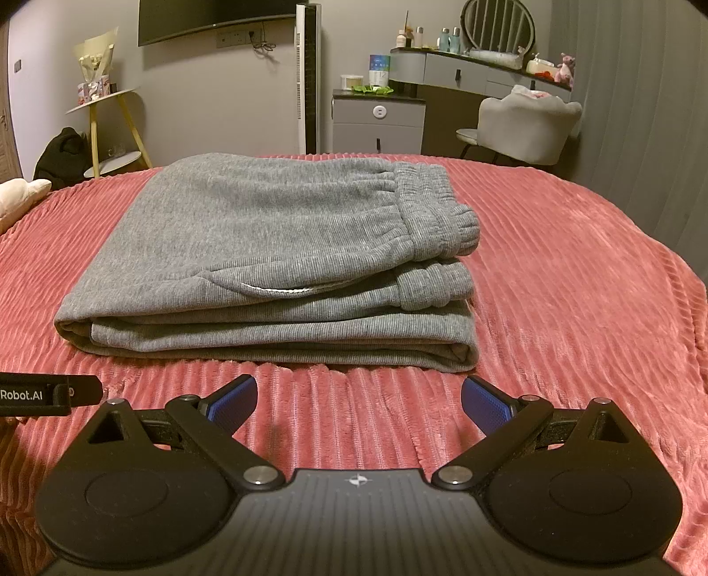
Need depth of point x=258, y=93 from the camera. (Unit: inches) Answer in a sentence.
Point x=258, y=93 sits about 60.1 inches away.
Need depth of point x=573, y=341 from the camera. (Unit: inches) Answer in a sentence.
Point x=573, y=341 sits about 9.1 inches away.
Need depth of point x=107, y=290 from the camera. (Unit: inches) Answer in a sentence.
Point x=107, y=290 sits about 7.6 inches away.
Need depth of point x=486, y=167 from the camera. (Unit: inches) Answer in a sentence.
Point x=486, y=167 sits about 21.8 inches away.
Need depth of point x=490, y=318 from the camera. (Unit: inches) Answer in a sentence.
Point x=490, y=318 sits about 9.7 inches away.
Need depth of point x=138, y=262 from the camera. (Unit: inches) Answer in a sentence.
Point x=138, y=262 sits about 8.6 inches away.
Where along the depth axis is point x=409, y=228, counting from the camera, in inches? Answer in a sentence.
The camera is 8.1 inches from point x=409, y=228.
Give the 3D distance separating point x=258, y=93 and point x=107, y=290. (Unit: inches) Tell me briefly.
71.7 inches
